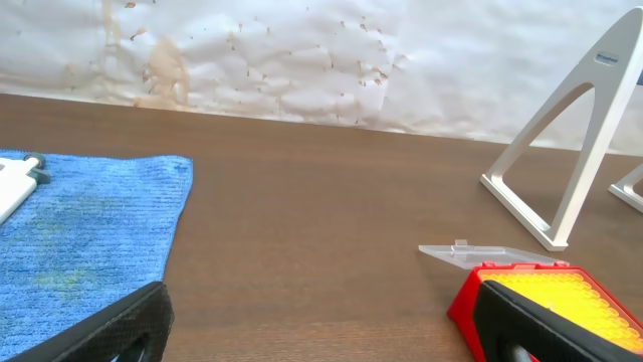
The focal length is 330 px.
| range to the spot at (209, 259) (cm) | 32 |
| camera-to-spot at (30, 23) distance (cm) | 48 |
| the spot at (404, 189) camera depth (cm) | 49 |
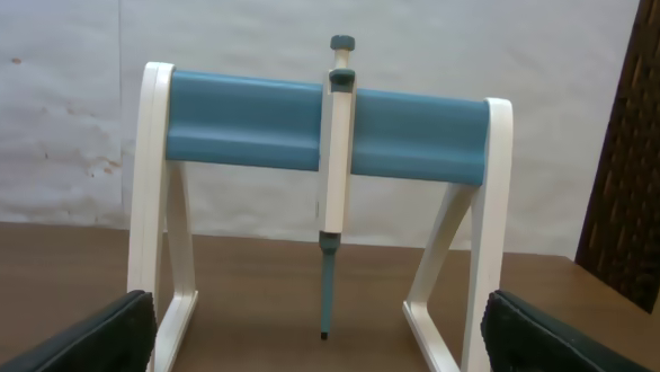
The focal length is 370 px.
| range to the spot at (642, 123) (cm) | 64 |
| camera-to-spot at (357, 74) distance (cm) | 56 |
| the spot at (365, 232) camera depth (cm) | 64 |
